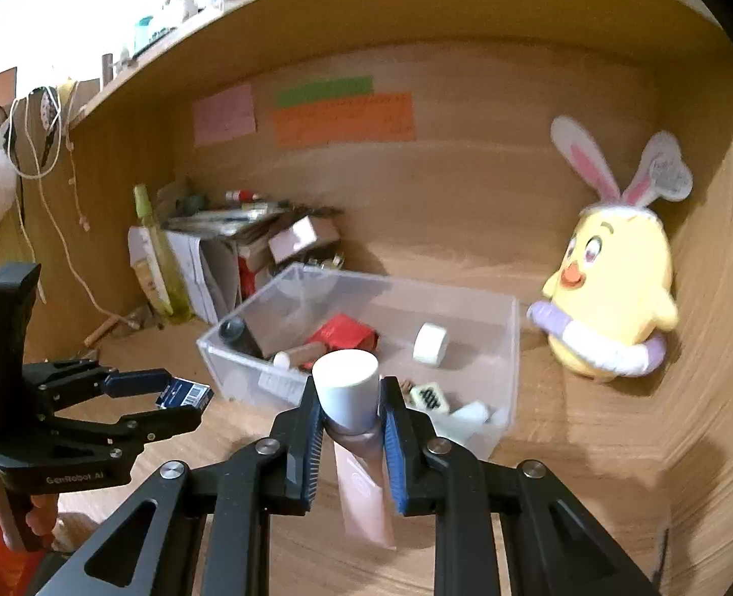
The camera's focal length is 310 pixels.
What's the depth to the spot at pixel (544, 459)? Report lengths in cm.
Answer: Along the camera's viewing axis, the spot at pixel (544, 459) is 20.6 cm out.
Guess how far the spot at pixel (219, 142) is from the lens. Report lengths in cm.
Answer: The spot at pixel (219, 142) has a depth from the camera of 44.2 cm.
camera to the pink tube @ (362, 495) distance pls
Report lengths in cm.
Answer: The estimated depth of the pink tube @ (362, 495) from the camera is 9.7 cm.
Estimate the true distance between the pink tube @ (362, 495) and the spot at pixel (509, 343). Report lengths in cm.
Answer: Taking depth into account, the pink tube @ (362, 495) and the spot at pixel (509, 343) are 19.1 cm apart.
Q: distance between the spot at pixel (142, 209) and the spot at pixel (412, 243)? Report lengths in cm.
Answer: The spot at pixel (142, 209) and the spot at pixel (412, 243) are 38.1 cm apart.
